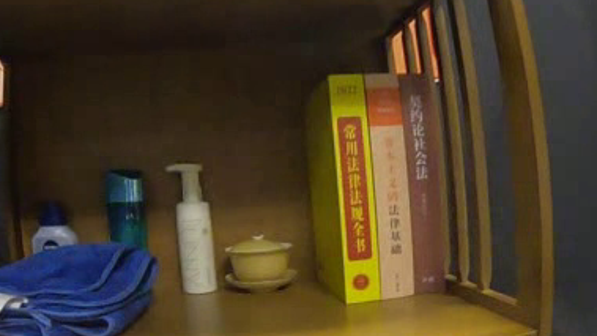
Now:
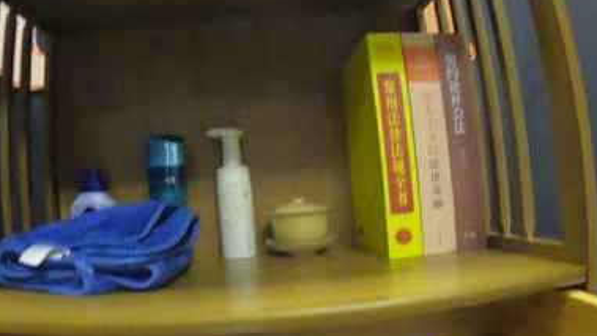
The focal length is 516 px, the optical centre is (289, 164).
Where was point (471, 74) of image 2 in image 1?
[435, 115]
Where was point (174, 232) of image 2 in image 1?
[130, 279]
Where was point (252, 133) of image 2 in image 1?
[213, 167]
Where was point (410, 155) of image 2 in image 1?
[369, 201]
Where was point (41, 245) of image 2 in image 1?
[0, 293]
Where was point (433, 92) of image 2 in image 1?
[396, 136]
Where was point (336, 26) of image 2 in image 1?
[302, 55]
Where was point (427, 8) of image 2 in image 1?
[395, 39]
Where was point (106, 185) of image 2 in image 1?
[67, 218]
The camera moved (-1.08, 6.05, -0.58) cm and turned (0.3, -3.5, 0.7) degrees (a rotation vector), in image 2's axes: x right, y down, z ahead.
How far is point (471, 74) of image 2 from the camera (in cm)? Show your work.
In image 1: (435, 115)
Lens distortion: too large to triangulate
Depth ~ 59.0 cm
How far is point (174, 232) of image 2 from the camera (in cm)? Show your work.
In image 1: (130, 279)
Lens distortion: too large to triangulate
Depth ~ 51.7 cm
